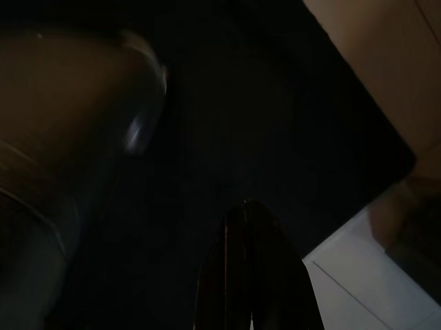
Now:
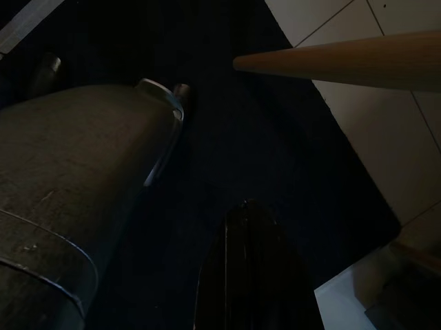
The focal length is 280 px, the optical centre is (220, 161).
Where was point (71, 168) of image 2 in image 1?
moved
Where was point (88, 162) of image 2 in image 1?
moved
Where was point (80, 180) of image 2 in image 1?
moved
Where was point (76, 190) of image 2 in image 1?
moved
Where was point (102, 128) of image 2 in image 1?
moved
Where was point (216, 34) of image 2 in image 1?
out of view
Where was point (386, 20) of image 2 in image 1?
out of view
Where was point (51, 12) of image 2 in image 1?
out of view
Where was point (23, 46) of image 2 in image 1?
out of view
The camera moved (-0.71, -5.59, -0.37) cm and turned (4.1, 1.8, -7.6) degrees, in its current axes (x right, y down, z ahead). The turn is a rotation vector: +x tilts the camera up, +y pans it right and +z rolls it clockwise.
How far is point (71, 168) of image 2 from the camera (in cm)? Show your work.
Same point in image 1: it moved, so can't triangulate
Depth ≈ 10.4 cm
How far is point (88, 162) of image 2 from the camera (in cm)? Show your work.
Same point in image 1: it moved, so can't triangulate
Depth ≈ 11.2 cm
